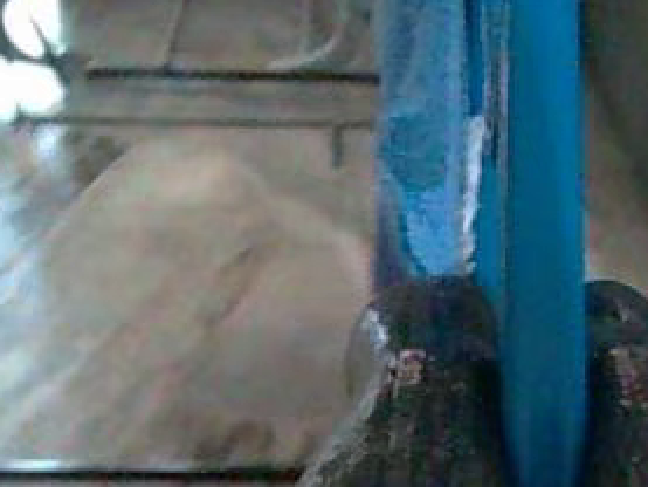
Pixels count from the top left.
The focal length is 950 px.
The point at (527,368) is at a depth of 7.0 centimetres.
Between the point at (176,328) and the point at (506,373), the one that comes first in depth is the point at (506,373).
Between the point at (417,415) and the point at (8,357), the one that lies farther from the camera is the point at (8,357).
The range from the camera to the point at (600,368) is 7.1 centimetres.
From the viewpoint of this photo, the point at (405,343) is 7.4 centimetres away.
The point at (506,373) and the point at (8,357) sit about 112.0 centimetres from each other.
